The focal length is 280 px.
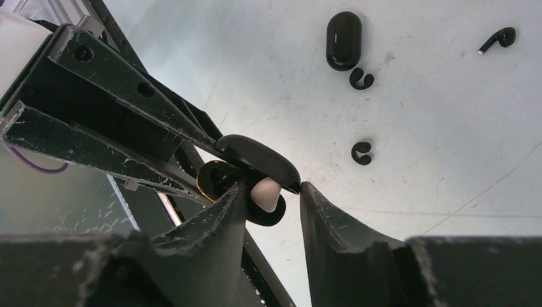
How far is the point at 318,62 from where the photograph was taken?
0.339 m

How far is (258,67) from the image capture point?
0.367 meters

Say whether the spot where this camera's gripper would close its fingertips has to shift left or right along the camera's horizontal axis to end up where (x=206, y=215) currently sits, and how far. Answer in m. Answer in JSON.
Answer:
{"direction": "left", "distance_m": 0.023}

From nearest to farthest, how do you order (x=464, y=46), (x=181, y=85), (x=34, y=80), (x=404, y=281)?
(x=404, y=281), (x=34, y=80), (x=464, y=46), (x=181, y=85)

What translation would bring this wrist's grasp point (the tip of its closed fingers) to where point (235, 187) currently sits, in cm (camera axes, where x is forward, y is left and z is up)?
(-1.6, 1.7, 0.2)

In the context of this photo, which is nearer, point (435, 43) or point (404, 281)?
point (404, 281)

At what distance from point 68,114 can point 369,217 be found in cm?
29.1

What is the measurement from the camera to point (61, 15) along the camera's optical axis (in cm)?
50.9

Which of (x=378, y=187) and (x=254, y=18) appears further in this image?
(x=254, y=18)

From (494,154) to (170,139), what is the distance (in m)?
0.307

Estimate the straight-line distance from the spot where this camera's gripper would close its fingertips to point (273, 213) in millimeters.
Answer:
17

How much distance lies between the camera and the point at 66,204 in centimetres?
48.7

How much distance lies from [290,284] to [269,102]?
232 millimetres

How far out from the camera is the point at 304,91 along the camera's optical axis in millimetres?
343

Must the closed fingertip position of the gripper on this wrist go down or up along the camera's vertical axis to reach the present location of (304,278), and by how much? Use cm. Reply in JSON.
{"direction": "down", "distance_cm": 13.5}

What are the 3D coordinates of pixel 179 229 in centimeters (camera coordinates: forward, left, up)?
(8.6, 2.9, -2.4)

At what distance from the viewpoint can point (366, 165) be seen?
1.033 feet

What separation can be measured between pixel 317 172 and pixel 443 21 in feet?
0.701

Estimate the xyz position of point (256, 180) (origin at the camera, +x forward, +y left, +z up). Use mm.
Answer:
(150, 9, -14)

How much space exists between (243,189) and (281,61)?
0.253 meters

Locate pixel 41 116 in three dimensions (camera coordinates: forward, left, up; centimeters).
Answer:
(13.3, 11.3, 1.8)

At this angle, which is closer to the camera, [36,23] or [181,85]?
[36,23]

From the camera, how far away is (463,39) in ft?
0.935

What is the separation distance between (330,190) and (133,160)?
0.758ft

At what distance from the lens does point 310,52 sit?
342mm

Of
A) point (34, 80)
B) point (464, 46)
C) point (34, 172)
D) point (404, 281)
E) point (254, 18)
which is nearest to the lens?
point (404, 281)

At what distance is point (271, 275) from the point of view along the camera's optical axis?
1.158 feet
